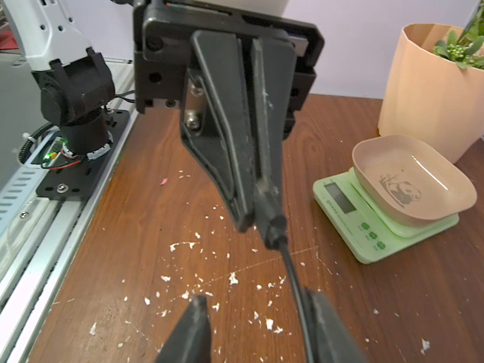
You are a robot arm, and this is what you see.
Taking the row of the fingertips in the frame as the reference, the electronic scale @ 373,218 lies above it.
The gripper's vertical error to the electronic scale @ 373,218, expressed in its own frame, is 17.4 centimetres down.
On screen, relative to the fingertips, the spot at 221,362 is lower.
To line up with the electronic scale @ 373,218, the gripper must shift right.
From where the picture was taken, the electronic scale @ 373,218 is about 40.3 centimetres away.
